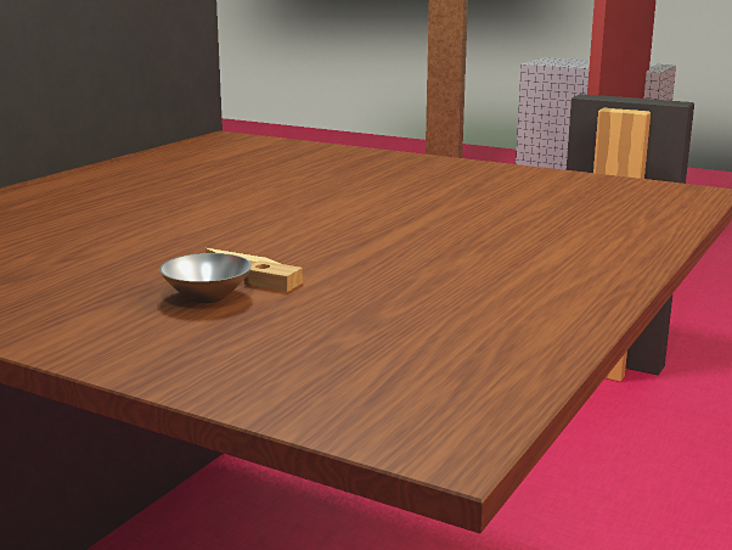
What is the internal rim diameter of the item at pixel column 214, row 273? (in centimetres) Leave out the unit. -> 10.1
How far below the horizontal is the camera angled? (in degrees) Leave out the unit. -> 19
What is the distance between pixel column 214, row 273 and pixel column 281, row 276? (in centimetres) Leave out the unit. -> 8.3
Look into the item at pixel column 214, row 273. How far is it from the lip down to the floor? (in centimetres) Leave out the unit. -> 3.5
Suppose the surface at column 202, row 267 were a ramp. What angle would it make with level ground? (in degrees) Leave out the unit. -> 51
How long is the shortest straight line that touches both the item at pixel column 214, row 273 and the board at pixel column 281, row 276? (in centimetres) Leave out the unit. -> 1.4
